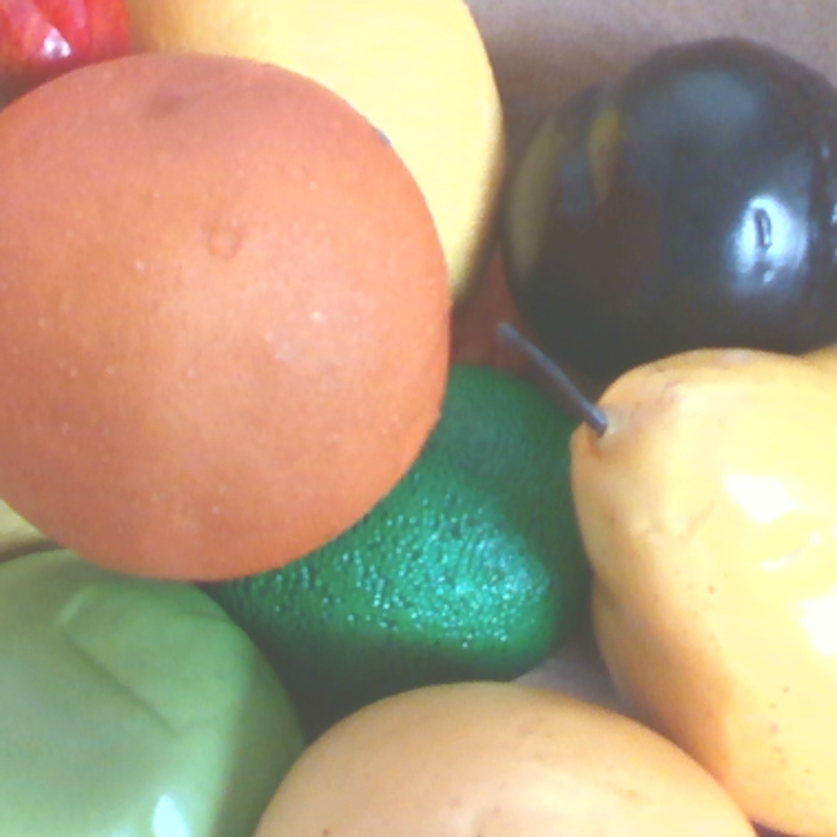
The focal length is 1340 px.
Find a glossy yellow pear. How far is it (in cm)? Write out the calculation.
Location: (807, 592)
Opposite edges: (780, 357), (780, 831)
Span in the image = 831 - 357 = 474 px
Actual span ≈ 7.3 cm
Distance from the camera = focal length * actual span / span in the image = 1340 * 7.3 / 474 = 20.6 cm
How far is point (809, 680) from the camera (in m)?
0.193
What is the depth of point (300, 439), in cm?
17.4
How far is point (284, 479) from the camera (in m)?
0.176
